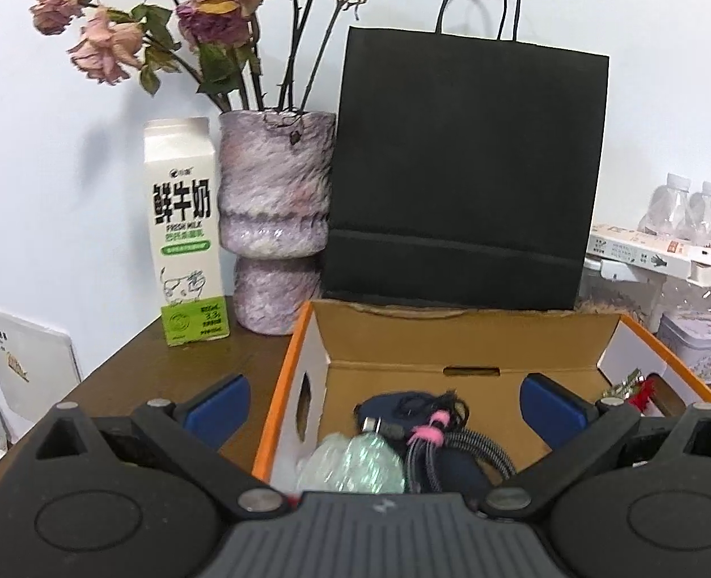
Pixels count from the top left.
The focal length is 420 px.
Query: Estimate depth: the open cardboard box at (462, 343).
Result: Somewhere near 15.6 in.
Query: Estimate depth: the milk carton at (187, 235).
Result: Somewhere near 15.6 in.
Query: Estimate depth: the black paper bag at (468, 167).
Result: Somewhere near 14.5 in.
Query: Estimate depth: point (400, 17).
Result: Somewhere near 16.5 in.
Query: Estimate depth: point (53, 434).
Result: Somewhere near 2.9 in.
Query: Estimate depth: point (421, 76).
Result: Somewhere near 13.7 in.
